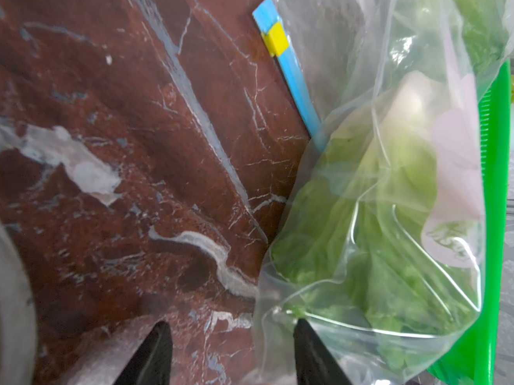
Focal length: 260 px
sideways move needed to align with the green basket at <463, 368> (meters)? right by 0.188 meters
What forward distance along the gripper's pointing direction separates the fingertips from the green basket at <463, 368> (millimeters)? 65 millimeters
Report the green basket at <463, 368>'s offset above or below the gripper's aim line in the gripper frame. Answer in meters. down by 0.134 meters
